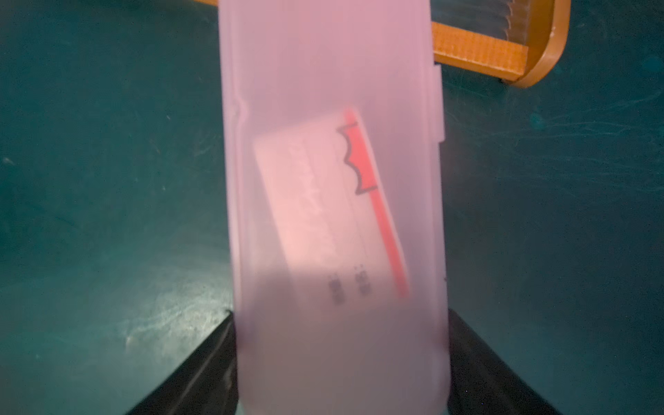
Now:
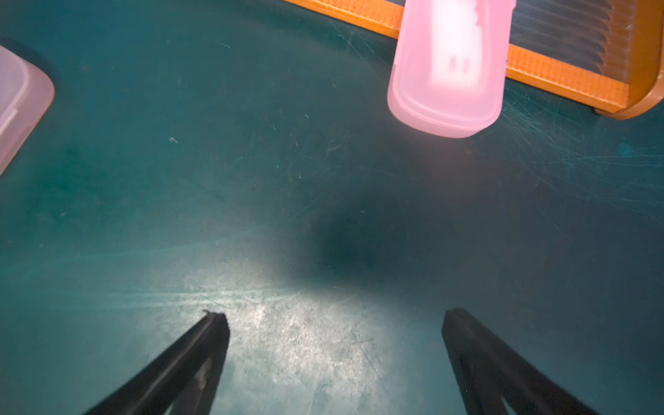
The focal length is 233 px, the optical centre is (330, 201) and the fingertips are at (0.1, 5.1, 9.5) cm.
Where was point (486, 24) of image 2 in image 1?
out of view
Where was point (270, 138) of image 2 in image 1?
[126, 147]
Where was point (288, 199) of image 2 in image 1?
[151, 216]
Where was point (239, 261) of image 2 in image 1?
[95, 293]
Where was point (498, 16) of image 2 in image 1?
out of view
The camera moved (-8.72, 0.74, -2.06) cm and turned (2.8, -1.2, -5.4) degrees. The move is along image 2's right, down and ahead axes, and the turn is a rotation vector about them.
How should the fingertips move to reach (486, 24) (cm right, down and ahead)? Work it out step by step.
In image 1: out of view, so can't triangulate
Depth by eye ≈ 16.5 cm
Right of the camera ≈ 11.1 cm
Down from the camera ≈ -11.7 cm
From the fingertips = (right, down, depth) - fingertips = (11.1, -11.7, 16.5) - (0.1, 5.1, 9.5) = (11.0, -16.8, 7.0) cm
Would the fingertips close on that exact spot? no
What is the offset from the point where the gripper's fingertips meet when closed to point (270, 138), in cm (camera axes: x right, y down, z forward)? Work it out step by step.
In image 1: (126, 147)
Lens distortion: small
With the camera's turn undone = (126, 147) rotated by (-2.8, 1.2, 5.4) degrees = (142, 142)
Parallax in x = 142 - 270 = -128 px
Pixels from centre = 142 - 330 = -188 px
Depth = (focal length * move right - pixels from centre * move ahead) / parallax = (233 * (-8.72) - (-188) * (-2.06)) / (-128) = (-2031.76 - 387.28) / (-128) = -2419.04 / (-128) = 18.9 cm
Right of the camera ≈ -4.9 cm
Down from the camera ≈ -4.8 cm
From the fingertips = (right, down, depth) - fingertips = (-4.9, -4.8, 18.9) - (0.1, 5.1, 9.5) = (-5.0, -9.9, 9.4) cm
Would the fingertips close on that exact spot? no
